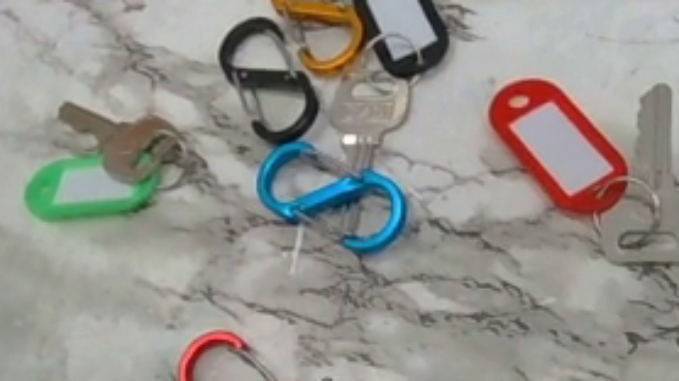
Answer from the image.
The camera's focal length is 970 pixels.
sensor-to-red key tag at (582,172) distance (centimeters) ... 25.4
true width of the red key tag at (582,172) (centimeters) ... 2.2
